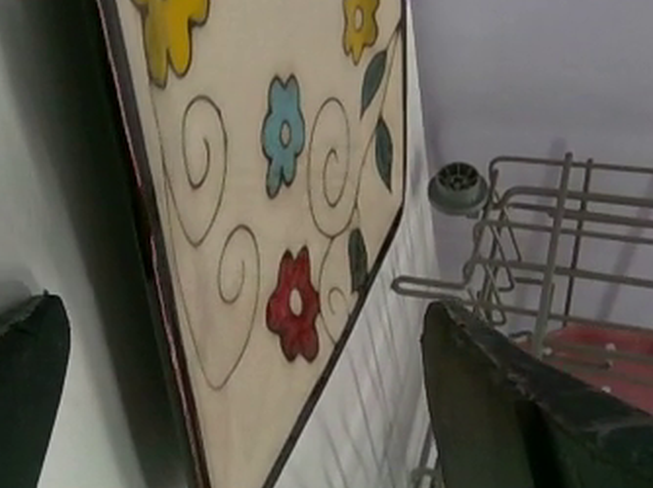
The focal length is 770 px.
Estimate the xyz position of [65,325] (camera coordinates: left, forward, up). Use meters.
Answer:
(0.051, 0.145, -0.016)

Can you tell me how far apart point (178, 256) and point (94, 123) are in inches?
1.39

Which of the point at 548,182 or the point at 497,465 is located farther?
the point at 548,182

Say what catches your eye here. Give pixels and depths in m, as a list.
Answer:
- floral plate [243, 143]: 0.206 m

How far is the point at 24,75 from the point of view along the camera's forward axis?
135 millimetres

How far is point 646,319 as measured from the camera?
23.36 inches

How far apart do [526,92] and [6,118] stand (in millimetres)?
374

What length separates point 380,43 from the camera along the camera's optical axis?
313 millimetres

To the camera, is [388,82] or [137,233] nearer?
[137,233]

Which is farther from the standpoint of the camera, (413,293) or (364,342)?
(413,293)

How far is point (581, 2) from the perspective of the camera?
0.399 m

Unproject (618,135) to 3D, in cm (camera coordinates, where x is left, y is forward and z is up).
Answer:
(-17.1, 46.3, 6.4)

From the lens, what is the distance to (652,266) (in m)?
0.544

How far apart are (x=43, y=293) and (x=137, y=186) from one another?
2.7 cm

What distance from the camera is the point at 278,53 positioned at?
0.735 feet

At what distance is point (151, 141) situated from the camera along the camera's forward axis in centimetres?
14.6

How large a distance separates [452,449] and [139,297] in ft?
0.292

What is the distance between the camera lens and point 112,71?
0.132 metres
